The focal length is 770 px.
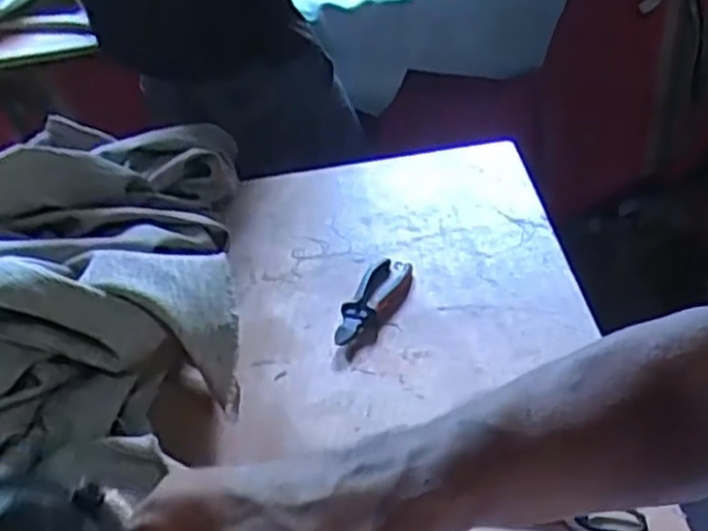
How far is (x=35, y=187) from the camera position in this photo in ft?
3.238

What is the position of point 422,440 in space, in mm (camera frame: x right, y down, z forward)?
(28, 70, 305)

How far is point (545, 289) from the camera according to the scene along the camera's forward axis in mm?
966

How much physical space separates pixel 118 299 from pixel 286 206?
421mm

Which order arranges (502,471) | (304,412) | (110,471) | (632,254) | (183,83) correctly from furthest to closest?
(632,254), (183,83), (304,412), (110,471), (502,471)

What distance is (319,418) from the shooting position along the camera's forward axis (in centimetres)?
88.9

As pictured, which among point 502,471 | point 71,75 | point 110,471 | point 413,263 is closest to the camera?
point 502,471

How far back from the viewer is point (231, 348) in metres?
0.820

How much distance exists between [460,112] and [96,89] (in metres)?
0.748

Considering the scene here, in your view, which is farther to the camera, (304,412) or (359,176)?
(359,176)

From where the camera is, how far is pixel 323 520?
0.865 ft

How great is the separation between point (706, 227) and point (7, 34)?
1591mm

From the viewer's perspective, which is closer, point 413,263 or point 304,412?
point 304,412

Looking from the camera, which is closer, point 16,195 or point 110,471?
point 110,471

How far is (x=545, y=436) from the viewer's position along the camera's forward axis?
312 millimetres

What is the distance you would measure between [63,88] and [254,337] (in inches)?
37.94

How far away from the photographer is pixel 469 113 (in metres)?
1.730

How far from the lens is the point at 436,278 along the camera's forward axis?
1034mm

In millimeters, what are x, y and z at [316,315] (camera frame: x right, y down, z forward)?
(-44, 65, 1007)

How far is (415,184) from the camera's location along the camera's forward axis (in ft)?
3.867

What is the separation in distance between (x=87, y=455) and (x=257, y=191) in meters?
0.537

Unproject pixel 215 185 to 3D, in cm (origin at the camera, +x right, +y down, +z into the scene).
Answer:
(-18.4, -10.8, 112.8)

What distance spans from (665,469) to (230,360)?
0.537m
